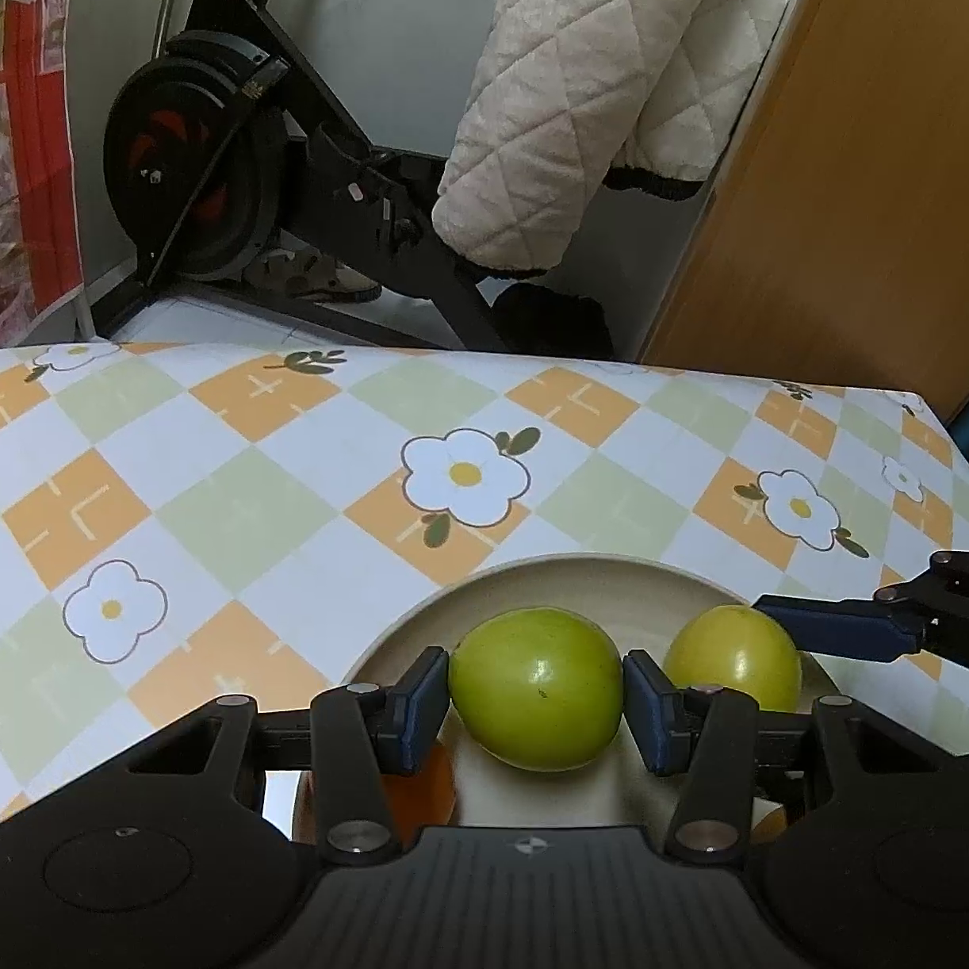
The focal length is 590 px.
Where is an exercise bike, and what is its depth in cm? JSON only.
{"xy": [208, 165], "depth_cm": 75.1}
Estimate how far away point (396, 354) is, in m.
0.302
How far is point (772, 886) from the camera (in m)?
0.048
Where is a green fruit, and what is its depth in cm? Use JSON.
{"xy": [534, 677], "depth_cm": 14.1}
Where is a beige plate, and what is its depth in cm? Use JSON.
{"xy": [640, 602], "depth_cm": 21.3}
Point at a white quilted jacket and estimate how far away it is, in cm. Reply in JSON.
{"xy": [591, 79], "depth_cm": 44.6}
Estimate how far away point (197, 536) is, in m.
0.203
